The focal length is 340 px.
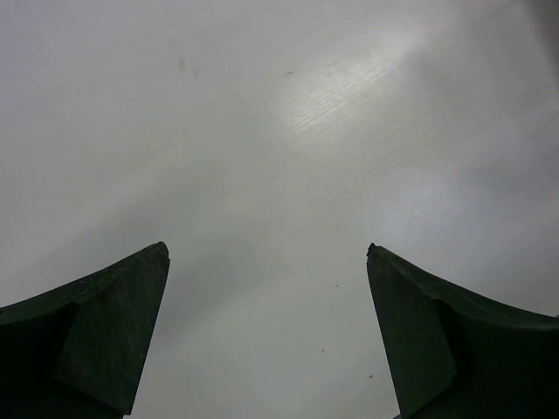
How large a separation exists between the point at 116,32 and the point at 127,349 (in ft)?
1.061

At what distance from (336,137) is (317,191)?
60 mm

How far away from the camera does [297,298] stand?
38.8 cm

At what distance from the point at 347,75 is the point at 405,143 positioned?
0.095m

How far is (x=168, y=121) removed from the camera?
0.343 metres

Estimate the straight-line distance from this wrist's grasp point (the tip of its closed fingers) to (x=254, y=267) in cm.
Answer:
23.4

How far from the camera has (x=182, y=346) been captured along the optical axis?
38.8 cm

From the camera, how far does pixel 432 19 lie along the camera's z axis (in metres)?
0.344

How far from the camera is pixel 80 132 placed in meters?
0.338

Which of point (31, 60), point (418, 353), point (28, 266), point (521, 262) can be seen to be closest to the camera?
point (418, 353)

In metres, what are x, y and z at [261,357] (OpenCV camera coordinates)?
(-0.025, 0.172, 0.398)

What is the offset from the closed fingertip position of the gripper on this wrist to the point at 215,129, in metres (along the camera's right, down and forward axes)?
(-0.062, -0.100, 0.199)

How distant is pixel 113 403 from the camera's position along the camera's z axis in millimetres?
101

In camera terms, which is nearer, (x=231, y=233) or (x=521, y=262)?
(x=231, y=233)

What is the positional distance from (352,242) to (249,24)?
0.813 ft

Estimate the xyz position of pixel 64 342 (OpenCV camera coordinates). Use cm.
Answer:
(-5.1, 3.1, 7.8)

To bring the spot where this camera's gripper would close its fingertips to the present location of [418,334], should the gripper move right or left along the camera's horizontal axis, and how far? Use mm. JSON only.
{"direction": "right", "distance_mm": 45}

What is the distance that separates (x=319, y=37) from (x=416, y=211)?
21.1 cm

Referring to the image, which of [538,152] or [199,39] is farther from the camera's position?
[538,152]

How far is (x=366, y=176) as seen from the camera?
0.368 metres

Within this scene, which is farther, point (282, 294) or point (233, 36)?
point (282, 294)

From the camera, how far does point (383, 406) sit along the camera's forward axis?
0.423 meters

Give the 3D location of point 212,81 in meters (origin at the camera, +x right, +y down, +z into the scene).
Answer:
(-0.070, -0.128, 0.339)

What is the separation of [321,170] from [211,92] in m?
0.138

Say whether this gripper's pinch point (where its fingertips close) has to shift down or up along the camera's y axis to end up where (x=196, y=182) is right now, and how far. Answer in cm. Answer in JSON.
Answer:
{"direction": "up", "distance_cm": 4.7}

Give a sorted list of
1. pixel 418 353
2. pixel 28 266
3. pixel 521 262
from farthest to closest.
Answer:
pixel 521 262 > pixel 28 266 > pixel 418 353

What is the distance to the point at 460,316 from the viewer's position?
73 mm
